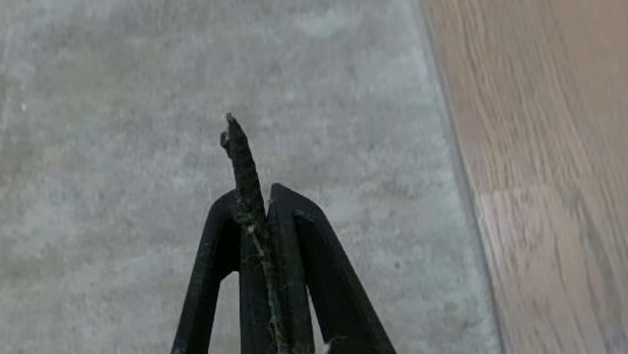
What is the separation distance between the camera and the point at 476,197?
2.547ft

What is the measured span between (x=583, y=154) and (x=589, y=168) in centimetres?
1.5

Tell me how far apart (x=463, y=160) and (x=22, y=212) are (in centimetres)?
44.1

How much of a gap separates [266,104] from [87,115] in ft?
0.602

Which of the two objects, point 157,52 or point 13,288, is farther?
point 157,52

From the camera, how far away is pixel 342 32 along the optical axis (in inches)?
32.32

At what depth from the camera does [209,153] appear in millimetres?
711

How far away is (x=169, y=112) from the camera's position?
768 mm

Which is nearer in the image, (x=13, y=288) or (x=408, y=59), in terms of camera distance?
(x=13, y=288)

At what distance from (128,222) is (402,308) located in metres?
0.273

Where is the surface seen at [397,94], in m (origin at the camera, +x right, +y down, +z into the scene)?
(0.080, -0.081, 0.799)

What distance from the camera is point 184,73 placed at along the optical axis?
78.6 cm

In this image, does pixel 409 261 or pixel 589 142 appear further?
pixel 589 142

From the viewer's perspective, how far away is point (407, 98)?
0.798 m

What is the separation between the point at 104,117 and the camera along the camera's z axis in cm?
75.9

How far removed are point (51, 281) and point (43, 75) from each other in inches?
8.78

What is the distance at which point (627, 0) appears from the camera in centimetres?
87.7

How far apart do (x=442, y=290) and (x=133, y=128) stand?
0.341 m

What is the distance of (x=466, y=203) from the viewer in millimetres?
762

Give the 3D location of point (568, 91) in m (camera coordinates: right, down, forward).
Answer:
(0.254, -0.084, 0.828)

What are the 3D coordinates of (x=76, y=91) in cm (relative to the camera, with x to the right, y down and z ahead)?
(-24.7, -8.9, 76.7)
